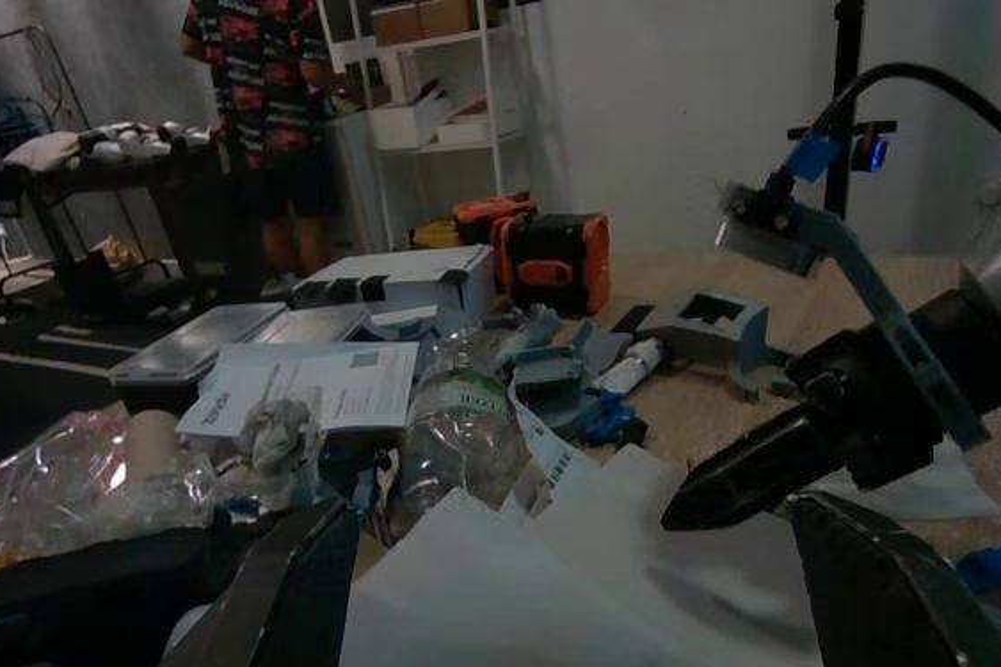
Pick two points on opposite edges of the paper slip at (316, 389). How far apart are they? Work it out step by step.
Physical span ≈ 13.5 cm
Endpoints: (201, 391), (409, 388)
Apparent span = √((409 − 201)² + (391 − 388)²) = 208 px
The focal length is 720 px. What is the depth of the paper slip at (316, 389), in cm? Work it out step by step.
Depth = focal length × physical span / apparent span = 720 × 13.5 / 208 = 46.7 cm
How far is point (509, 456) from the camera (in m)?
0.393
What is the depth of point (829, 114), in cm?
25.6
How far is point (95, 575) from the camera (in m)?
0.292
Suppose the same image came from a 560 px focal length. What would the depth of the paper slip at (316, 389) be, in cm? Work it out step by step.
Depth = focal length × physical span / apparent span = 560 × 13.5 / 208 = 36.3 cm
